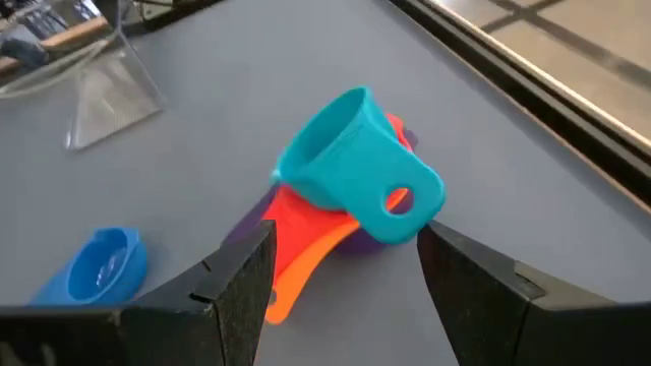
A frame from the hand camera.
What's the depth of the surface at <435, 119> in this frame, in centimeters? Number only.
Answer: 30
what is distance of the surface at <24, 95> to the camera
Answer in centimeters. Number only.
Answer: 56
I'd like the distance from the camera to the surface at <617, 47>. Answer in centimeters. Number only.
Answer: 143
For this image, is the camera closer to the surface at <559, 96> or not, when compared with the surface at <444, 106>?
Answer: yes
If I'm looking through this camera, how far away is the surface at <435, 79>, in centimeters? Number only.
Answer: 34
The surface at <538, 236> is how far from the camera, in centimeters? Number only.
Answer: 22
